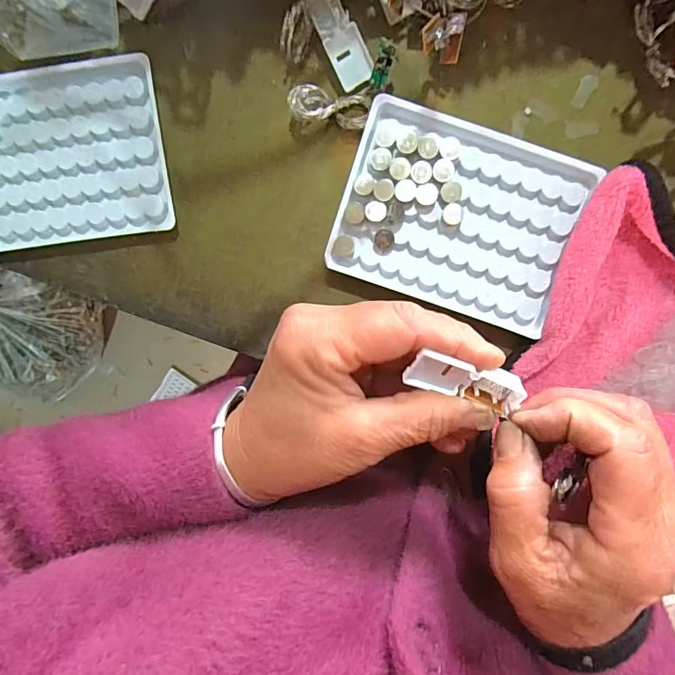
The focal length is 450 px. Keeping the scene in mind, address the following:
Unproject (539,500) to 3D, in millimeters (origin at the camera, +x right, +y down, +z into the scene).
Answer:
(85, 69, 178)

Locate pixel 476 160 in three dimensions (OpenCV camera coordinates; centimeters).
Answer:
(7.5, -9.3, 24.6)

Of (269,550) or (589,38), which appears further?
(589,38)

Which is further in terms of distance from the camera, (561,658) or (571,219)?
(571,219)

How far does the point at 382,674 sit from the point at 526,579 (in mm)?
72

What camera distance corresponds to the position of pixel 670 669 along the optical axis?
18.8 cm

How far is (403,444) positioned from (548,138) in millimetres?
187

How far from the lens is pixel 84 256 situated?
284 millimetres

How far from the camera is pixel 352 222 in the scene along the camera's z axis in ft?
0.831

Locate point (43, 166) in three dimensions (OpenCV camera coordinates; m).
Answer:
(-0.169, -0.097, 0.278)

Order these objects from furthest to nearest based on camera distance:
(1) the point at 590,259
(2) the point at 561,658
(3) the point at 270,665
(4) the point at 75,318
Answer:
(4) the point at 75,318 > (1) the point at 590,259 > (2) the point at 561,658 > (3) the point at 270,665

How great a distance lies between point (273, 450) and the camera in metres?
0.188

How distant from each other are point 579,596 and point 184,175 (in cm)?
28.9

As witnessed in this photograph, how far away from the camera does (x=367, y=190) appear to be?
247 mm

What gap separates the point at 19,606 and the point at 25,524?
0.233 ft

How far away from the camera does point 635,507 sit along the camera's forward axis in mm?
156

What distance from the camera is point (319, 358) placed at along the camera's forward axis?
177mm

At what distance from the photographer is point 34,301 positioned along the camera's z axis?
87.1 cm

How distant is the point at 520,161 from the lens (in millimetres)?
243

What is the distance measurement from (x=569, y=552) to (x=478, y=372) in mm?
85

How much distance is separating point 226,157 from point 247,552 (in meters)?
0.213

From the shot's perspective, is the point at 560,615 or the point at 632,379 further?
the point at 632,379

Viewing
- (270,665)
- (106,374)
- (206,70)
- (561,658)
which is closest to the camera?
(270,665)
